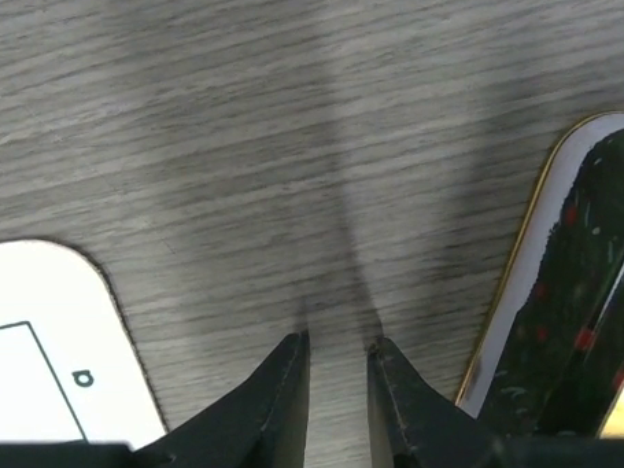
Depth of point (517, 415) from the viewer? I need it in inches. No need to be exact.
5in
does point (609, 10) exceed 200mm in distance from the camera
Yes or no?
No
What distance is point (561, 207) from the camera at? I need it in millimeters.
117mm
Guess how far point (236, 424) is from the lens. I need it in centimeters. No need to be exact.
9cm
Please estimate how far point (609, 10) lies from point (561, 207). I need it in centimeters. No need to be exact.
4cm
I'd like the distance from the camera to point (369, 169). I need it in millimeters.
135mm
